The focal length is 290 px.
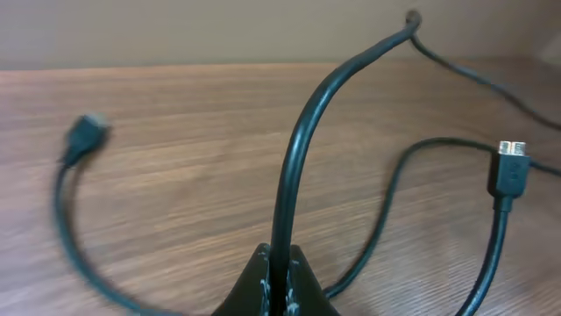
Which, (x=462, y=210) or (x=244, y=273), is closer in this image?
(x=244, y=273)

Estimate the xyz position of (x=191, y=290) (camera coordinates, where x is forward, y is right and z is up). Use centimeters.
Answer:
(16.4, -5.2, -7.6)

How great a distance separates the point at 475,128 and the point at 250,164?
0.30m

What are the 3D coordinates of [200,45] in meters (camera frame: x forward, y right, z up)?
(0.336, -0.096, 0.134)

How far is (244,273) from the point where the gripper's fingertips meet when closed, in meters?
0.03

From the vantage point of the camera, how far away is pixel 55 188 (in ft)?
0.64

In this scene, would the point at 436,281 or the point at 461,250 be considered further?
the point at 461,250

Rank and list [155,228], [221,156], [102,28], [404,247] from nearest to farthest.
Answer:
1. [155,228]
2. [404,247]
3. [221,156]
4. [102,28]

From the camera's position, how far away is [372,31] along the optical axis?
1.364 feet

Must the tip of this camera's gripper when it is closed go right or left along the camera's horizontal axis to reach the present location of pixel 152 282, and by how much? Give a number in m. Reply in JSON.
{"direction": "left", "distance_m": 0.074}

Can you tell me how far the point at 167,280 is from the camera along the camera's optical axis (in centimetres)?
16.6

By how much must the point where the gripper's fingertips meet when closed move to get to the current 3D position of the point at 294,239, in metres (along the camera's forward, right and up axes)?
(0.104, 0.011, -0.023)

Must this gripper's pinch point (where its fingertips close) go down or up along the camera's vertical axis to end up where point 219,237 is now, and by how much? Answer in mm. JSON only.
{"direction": "down", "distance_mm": 19}

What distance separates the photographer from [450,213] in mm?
244

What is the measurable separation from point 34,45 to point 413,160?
1.285 ft

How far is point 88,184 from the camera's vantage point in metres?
0.20

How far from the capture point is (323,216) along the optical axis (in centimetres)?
21.8

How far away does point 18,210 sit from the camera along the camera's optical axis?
18.0 centimetres

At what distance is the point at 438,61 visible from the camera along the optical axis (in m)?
0.50

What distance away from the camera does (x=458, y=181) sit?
0.28 meters

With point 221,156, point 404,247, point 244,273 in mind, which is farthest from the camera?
point 221,156

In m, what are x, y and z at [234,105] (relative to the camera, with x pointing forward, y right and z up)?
(0.301, -0.049, 0.056)

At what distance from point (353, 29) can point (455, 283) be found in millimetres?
340

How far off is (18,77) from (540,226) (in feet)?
1.66

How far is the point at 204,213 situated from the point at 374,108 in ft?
0.80

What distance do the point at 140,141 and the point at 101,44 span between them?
139 mm

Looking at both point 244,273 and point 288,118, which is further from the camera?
point 288,118
